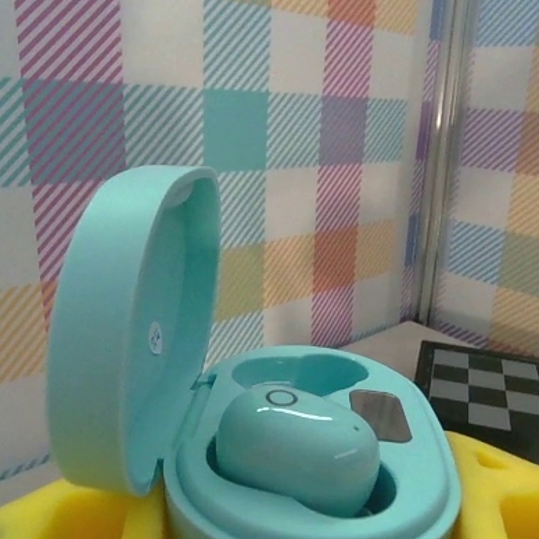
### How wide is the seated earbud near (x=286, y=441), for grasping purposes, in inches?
0.5 inches

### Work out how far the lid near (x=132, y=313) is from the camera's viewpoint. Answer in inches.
2.1 inches

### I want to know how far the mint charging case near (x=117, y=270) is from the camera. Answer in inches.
2.2 inches

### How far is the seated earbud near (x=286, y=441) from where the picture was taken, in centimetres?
6.3 centimetres

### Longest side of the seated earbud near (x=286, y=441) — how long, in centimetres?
2.0 centimetres

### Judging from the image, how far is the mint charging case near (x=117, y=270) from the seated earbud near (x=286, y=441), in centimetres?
2.7 centimetres

